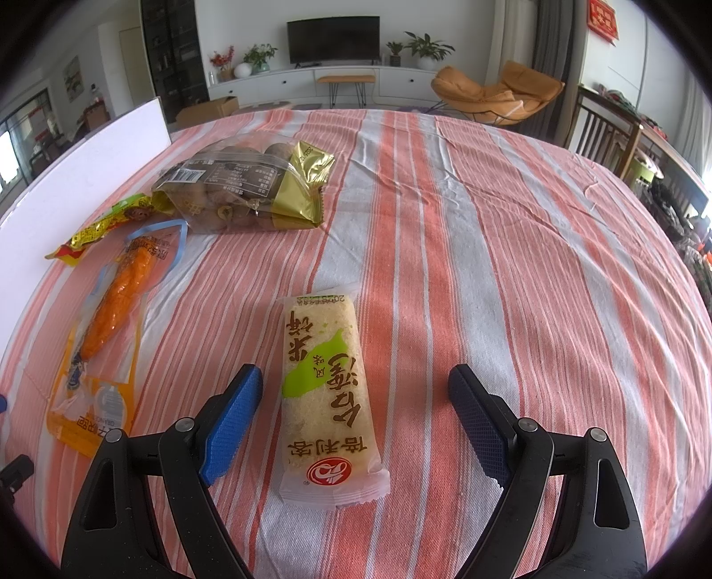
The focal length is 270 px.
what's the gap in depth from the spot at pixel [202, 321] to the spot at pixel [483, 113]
105.6 cm behind.
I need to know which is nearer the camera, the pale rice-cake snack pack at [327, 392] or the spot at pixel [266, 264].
The pale rice-cake snack pack at [327, 392], it seems.
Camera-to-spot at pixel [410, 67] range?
That's 186.5 cm.
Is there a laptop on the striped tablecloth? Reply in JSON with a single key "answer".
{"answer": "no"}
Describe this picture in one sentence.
A two-fingered gripper is positioned over a striped tablecloth with several packaged snacks on it, with a living room in the background.
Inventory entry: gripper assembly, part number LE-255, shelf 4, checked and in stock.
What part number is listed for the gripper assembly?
LE-255
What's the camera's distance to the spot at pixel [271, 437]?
10.5 cm or so.
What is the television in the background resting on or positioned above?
The television is above a long white cabinet against the far wall.
